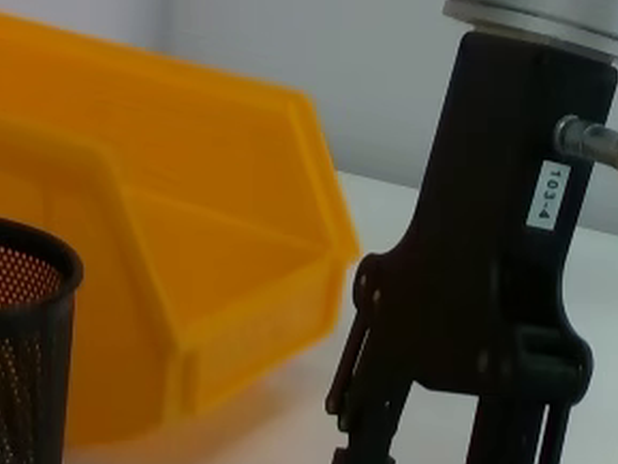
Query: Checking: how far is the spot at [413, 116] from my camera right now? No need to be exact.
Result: 90 cm
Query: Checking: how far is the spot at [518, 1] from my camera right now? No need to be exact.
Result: 31 cm
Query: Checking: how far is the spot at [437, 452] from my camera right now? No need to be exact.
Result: 52 cm
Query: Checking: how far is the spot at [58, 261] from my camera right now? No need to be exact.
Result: 39 cm
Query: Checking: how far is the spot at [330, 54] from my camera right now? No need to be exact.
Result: 91 cm
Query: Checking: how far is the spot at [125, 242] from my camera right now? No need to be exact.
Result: 43 cm
